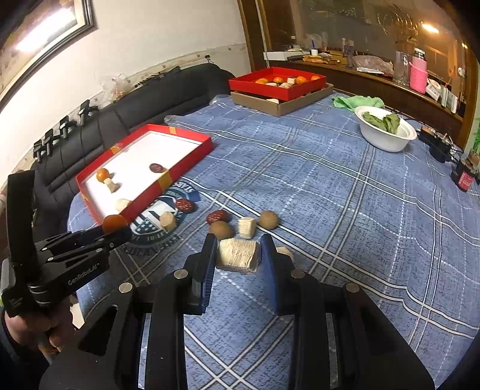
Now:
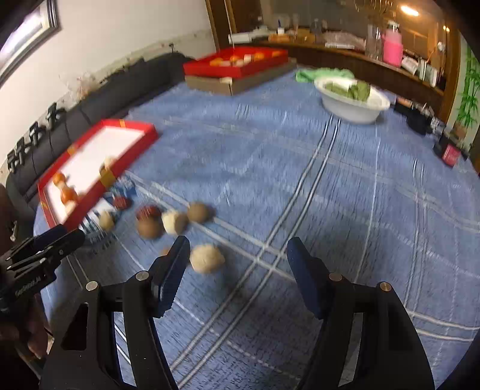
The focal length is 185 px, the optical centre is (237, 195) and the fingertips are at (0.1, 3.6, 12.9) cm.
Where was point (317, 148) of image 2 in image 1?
[358, 172]
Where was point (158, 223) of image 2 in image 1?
[229, 227]
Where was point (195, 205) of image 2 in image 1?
[268, 213]
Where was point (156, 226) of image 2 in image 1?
[227, 229]
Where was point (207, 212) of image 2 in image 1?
[277, 221]
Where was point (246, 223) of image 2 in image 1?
[308, 231]
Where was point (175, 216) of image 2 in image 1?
[250, 222]
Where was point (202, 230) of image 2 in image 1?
[272, 236]
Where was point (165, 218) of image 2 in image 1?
[239, 223]
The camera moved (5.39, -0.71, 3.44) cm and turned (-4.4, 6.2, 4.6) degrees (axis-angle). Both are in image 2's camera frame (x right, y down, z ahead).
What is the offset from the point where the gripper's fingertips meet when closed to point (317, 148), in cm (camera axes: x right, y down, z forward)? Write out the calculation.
In image 1: (358, 172)
Lens distortion: too large to triangulate
Depth ≈ 23.0 cm
Right of the camera ≈ 11.0 cm
Down from the camera ≈ -6.4 cm
From the fingertips = (right, down, depth) − fingertips = (11.0, -6.4, 23.0) − (0.1, 3.6, 12.9) = (10.9, -10.0, 10.1) cm
Between the fingers? no
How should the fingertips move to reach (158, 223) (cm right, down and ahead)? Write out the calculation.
In image 1: (229, 227)
Lens distortion: too large to triangulate
Depth ≈ 17.9 cm
Right of the camera ≈ -8.2 cm
Down from the camera ≈ 2.9 cm
From the fingertips = (right, down, depth) − fingertips = (-8.2, 2.9, 17.9) − (0.1, 3.6, 12.9) = (-8.3, -0.7, 5.0) cm
Between the fingers? no
